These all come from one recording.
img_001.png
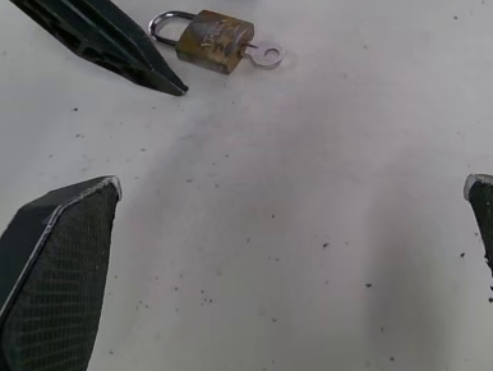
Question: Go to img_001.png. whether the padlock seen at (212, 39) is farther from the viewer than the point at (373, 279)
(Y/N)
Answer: Y

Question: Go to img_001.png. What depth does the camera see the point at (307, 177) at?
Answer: approximately 6.1 inches

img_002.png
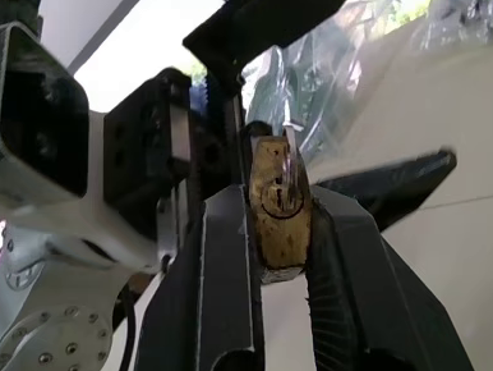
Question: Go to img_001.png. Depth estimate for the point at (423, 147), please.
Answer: approximately 6.1 inches

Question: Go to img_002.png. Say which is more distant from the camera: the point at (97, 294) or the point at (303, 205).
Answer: the point at (97, 294)

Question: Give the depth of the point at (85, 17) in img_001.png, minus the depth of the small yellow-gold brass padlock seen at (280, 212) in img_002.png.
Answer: 2.7 inches

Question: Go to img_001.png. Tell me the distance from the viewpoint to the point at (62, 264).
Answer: approximately 2.9 inches

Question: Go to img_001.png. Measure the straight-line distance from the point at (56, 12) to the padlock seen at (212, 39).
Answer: approximately 2.1 inches

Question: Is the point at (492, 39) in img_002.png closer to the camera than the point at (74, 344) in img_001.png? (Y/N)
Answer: N

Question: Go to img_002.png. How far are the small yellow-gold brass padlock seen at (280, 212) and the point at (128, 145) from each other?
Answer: approximately 3.0 inches

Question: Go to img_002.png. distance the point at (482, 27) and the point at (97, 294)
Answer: approximately 16.9 inches

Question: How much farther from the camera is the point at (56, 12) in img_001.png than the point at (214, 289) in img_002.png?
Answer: 3.5 inches

